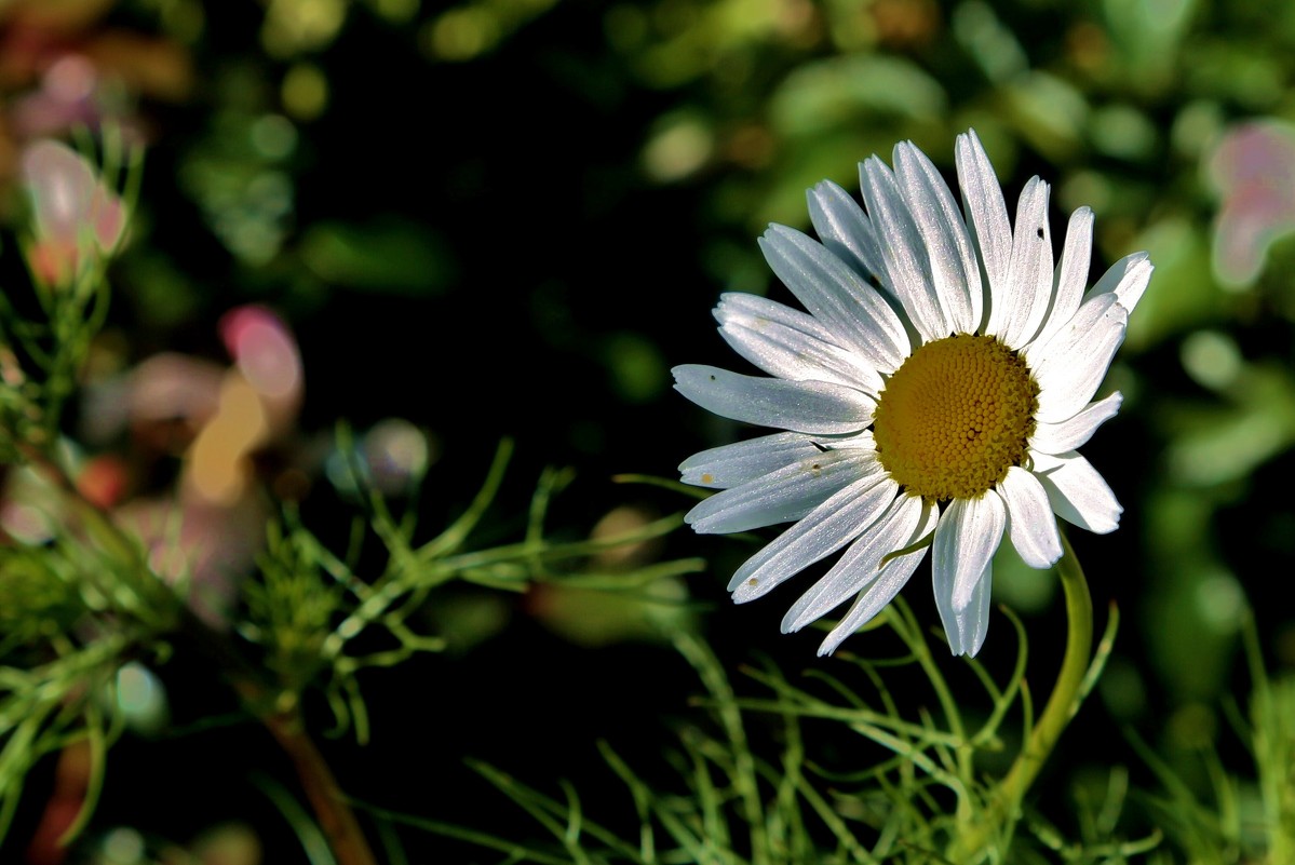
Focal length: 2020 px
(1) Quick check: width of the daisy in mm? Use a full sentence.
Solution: The daisy is approximately 38 mm in width.
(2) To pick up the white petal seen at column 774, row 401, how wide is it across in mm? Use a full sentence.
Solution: The width of the white petal seen at column 774, row 401 is 4 mm.
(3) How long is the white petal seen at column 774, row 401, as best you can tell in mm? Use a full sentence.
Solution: Tip to tip, the white petal seen at column 774, row 401 measures about 15 mm.
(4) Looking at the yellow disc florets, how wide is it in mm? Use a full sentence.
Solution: The yellow disc florets is roughly 13 mm across.
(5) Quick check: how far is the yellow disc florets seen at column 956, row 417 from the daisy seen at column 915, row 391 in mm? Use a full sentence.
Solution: In the real scene, the yellow disc florets seen at column 956, row 417 and the daisy seen at column 915, row 391 are separated by 6 mm, point to point.
